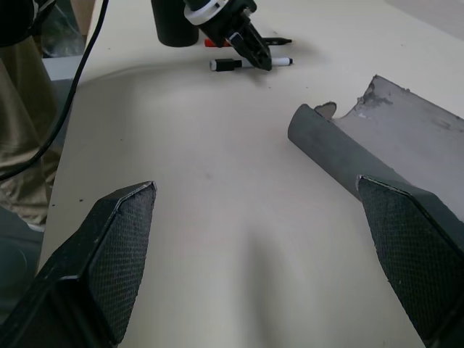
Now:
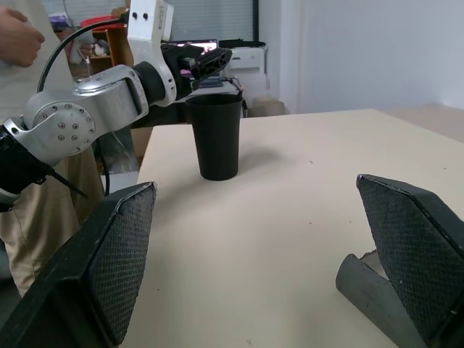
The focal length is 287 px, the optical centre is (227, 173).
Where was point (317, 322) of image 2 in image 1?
[268, 163]
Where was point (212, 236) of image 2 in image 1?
[170, 97]
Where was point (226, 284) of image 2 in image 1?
[185, 137]
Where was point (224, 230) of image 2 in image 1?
[182, 92]
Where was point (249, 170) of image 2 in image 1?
hidden
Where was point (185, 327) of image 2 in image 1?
[146, 170]
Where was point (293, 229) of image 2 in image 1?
[251, 91]
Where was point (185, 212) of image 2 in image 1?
[140, 75]
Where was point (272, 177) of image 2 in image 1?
hidden
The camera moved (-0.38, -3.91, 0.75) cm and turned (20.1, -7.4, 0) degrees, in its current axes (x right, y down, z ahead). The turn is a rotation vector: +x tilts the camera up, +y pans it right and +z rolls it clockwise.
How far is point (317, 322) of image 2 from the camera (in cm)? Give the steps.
Match in image 1: (268, 163)
Lens distortion: small
Without the rotation = (268, 163) rotated by (-20.1, 7.4, 0) degrees = (310, 268)
Parallax in y = 268 - 322 = -54 px
Pixels from centre = 268 - 173 = 95 px
Depth = (focal length · move down - pixels from centre · move ahead) / parallax = (287 · (-3.91) - 95 · 0.75) / (-54) = (-1122.17 - 71.25) / (-54) = -1193.42 / (-54) = 22.1 cm
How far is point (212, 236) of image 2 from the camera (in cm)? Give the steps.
Match in image 1: (170, 97)
Lens distortion: small
Without the rotation = (170, 97) rotated by (-20.1, 7.4, 0) degrees = (209, 200)
Parallax in y = 200 - 236 = -36 px
Pixels from centre = 200 - 173 = 27 px
Depth = (focal length · move down - pixels from centre · move ahead) / parallax = (287 · (-3.91) - 27 · 0.75) / (-36) = (-1122.17 - 20.25) / (-36) = -1142.42 / (-36) = 31.7 cm
